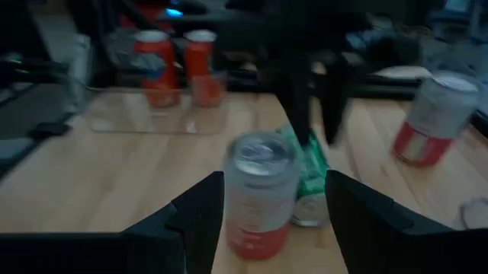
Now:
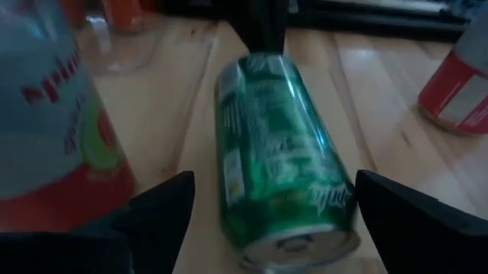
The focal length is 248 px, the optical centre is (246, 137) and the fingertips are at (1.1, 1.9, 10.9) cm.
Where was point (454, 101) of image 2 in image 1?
[408, 147]
